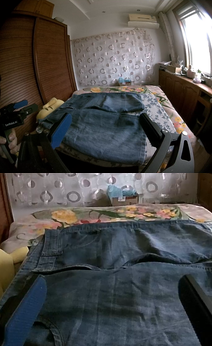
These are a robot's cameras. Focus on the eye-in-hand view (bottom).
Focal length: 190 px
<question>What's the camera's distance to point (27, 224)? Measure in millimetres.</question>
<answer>1180 millimetres</answer>
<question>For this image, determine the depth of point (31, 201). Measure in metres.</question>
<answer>2.154 metres</answer>
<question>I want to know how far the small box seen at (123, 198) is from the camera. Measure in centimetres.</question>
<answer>203.3 centimetres</answer>
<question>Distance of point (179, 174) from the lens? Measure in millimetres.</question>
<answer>2061 millimetres</answer>
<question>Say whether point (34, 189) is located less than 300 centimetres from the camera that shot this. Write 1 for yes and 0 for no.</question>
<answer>1</answer>
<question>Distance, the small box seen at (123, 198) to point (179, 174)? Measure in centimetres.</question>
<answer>81.3 centimetres</answer>
